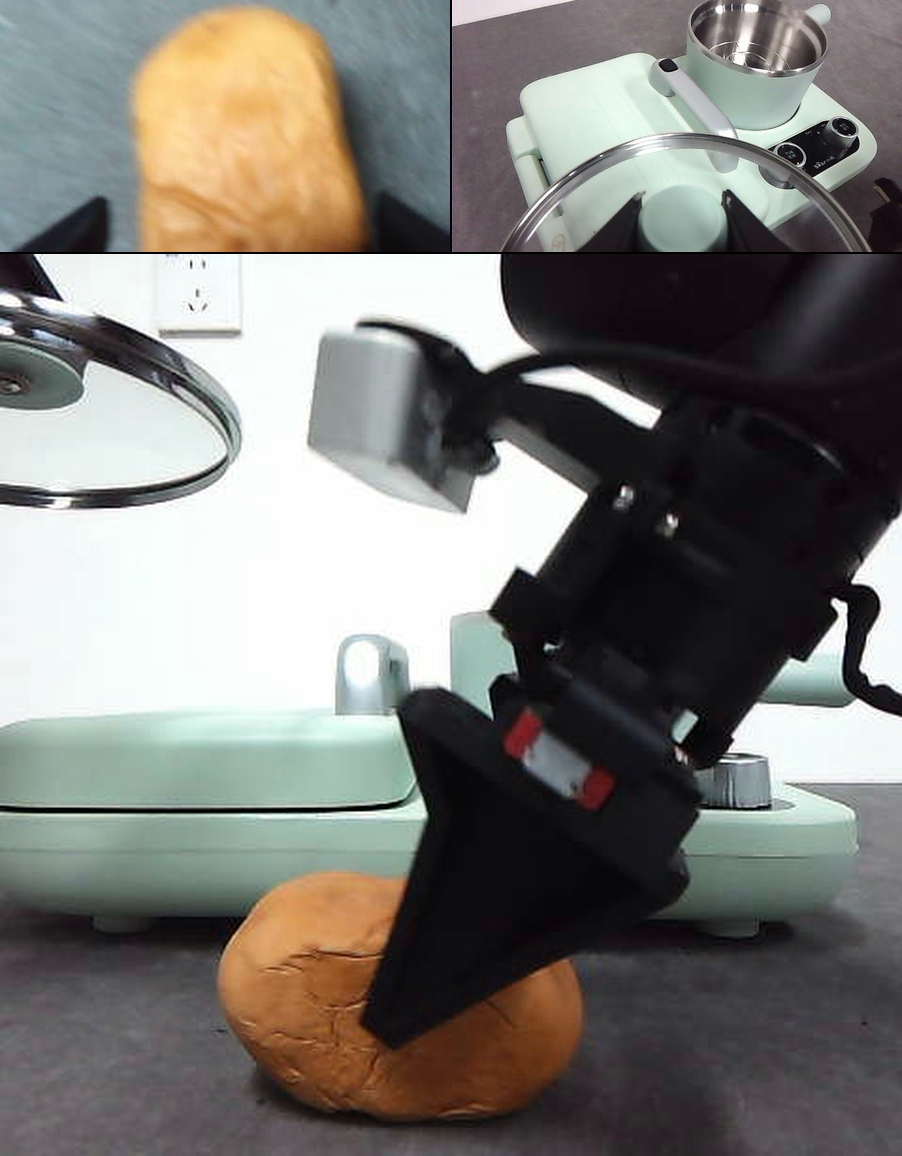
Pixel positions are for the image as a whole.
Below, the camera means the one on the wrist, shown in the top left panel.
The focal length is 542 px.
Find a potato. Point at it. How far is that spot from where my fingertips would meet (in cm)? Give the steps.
Where the fingertips would meet: pixel (244, 213), depth ≈ 12.3 cm
Potato: pixel (253, 194), depth ≈ 10.4 cm
Forward = object depth - fingertip depth = 10.4 - 12.3 = -1.9 cm
Right of the fingertips ≈ 0.2 cm
Down from the fingertips ≈ -0.8 cm
Straight-line distance = √(forward² + right² + down²) = √((-1.9)² + 0.2² + (-0.8)²) = 2.1 cm
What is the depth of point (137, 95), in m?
0.117
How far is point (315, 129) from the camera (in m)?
0.107
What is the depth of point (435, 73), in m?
0.159
